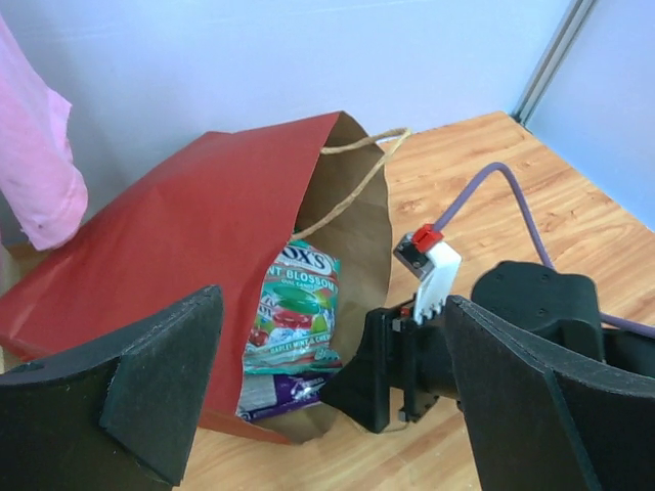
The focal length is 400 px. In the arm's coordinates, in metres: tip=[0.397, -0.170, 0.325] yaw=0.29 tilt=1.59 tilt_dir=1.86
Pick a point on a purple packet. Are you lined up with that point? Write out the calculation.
Purple packet: pixel (269, 396)
Spot straight below the gripper: (301, 477)
Error right in the image ≈ -0.036 m
Error up in the image ≈ 0.059 m
Image right, in the arm's axes = (cos(yaw), sin(yaw)) = (cos(0.29), sin(0.29)) = (0.958, 0.286)
Image up, in the arm's axes = (-sin(yaw), cos(yaw)) = (-0.286, 0.958)
Move = error right × image right + error up × image up = -0.036 × (0.958, 0.286) + 0.059 × (-0.286, 0.958) = (-0.051, 0.046) m
Goal = tip + move = (0.397, -0.170) + (-0.051, 0.046) = (0.346, -0.124) m
Length of the move = √((-0.051)² + 0.046²) = 0.069 m
Lined up (within 0.02 m)? 0.069 ≥ 0.02, so no
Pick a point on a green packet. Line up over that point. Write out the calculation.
Green packet: pixel (292, 331)
Spot straight below the gripper: (301, 477)
Error right in the image ≈ -0.019 m
Error up in the image ≈ 0.107 m
Image right, in the arm's axes = (cos(yaw), sin(yaw)) = (cos(0.29), sin(0.29)) = (0.958, 0.286)
Image up, in the arm's axes = (-sin(yaw), cos(yaw)) = (-0.286, 0.958)
Move = error right × image right + error up × image up = -0.019 × (0.958, 0.286) + 0.107 × (-0.286, 0.958) = (-0.049, 0.097) m
Goal = tip + move = (0.397, -0.170) + (-0.049, 0.097) = (0.348, -0.073) m
Length of the move = √((-0.049)² + 0.097²) = 0.109 m
Lined up to begin with (within 0.02 m)? 0.109 ≥ 0.02, so no
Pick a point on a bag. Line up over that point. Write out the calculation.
Bag: pixel (210, 217)
Spot straight below the gripper: (301, 477)
Error right in the image ≈ -0.086 m
Error up in the image ≈ 0.130 m
Image right, in the arm's axes = (cos(yaw), sin(yaw)) = (cos(0.29), sin(0.29)) = (0.958, 0.286)
Image up, in the arm's axes = (-sin(yaw), cos(yaw)) = (-0.286, 0.958)
Move = error right × image right + error up × image up = -0.086 × (0.958, 0.286) + 0.130 × (-0.286, 0.958) = (-0.120, 0.100) m
Goal = tip + move = (0.397, -0.170) + (-0.120, 0.100) = (0.277, -0.070) m
Length of the move = √((-0.120)² + 0.100²) = 0.156 m
Lined up to begin with (within 0.02 m)? 0.156 ≥ 0.02, so no
